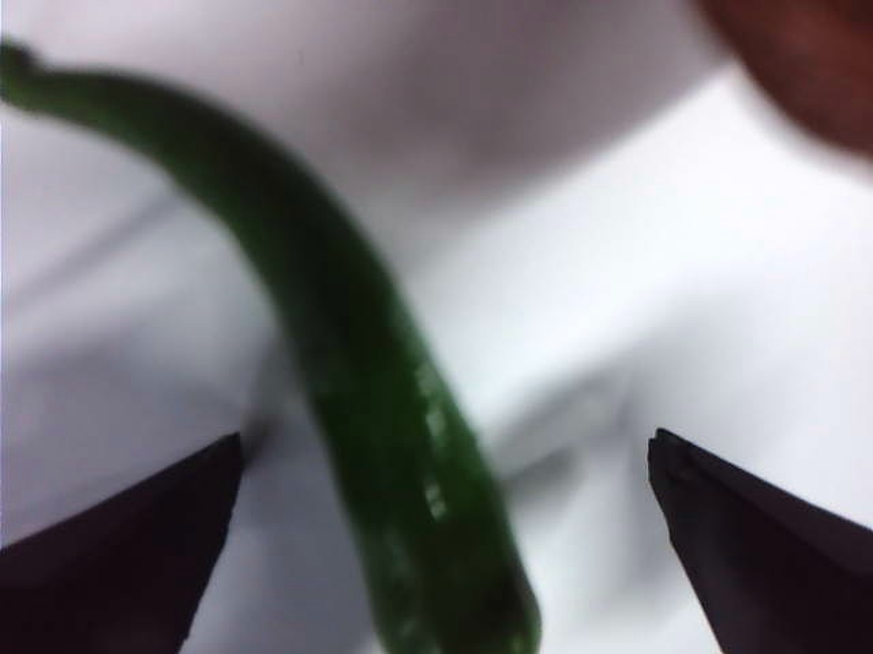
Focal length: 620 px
Relative to the jaws, the side-to-side position of the cucumber at (370, 395) is 15 millimetres left.
